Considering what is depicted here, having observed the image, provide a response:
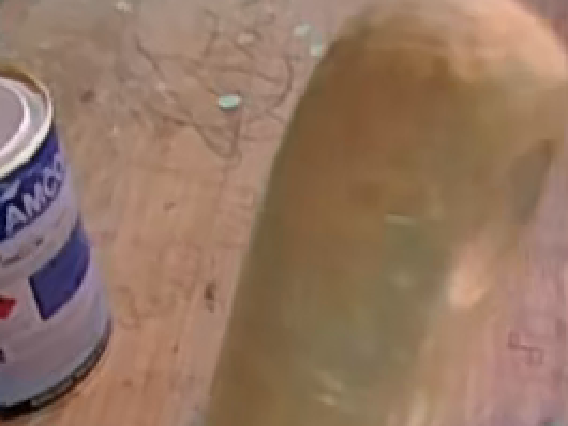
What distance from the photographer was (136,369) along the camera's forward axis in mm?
560

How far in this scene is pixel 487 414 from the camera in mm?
493

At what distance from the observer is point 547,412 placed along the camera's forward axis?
501mm

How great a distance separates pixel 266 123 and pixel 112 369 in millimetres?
200

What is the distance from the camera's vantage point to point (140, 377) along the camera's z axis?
55.5 cm

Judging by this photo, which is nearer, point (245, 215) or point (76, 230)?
point (76, 230)

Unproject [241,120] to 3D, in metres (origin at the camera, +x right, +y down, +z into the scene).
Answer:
(-0.025, -0.054, 0.715)

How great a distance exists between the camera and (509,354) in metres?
0.523

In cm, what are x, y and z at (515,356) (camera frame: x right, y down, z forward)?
(9.7, 6.0, 52.2)

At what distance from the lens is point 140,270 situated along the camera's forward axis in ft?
2.012

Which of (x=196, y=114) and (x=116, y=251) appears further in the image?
(x=196, y=114)

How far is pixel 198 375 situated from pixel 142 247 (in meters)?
0.099

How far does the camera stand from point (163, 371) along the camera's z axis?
0.556 meters

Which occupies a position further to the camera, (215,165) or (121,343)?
(215,165)

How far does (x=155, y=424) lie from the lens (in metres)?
0.529

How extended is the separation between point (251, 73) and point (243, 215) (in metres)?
0.143

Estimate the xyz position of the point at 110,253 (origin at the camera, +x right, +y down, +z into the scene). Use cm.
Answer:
(-8.8, 2.1, 62.7)

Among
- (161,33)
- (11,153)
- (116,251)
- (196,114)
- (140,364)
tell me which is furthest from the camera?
(161,33)

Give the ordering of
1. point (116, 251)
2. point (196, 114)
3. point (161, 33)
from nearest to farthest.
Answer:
point (116, 251), point (196, 114), point (161, 33)

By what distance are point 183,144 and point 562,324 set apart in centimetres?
25.8

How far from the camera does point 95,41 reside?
0.808 meters

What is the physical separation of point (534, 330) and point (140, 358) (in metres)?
0.177

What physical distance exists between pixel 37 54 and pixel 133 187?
18.3 cm
